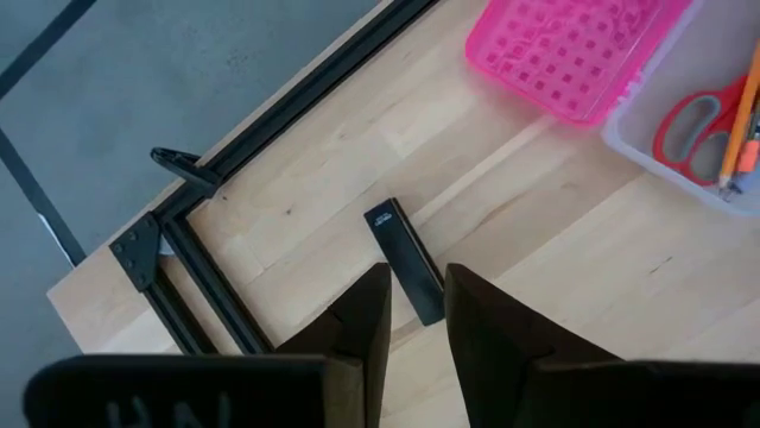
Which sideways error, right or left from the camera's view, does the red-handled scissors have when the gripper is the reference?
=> Right
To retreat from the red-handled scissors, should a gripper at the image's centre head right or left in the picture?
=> Left
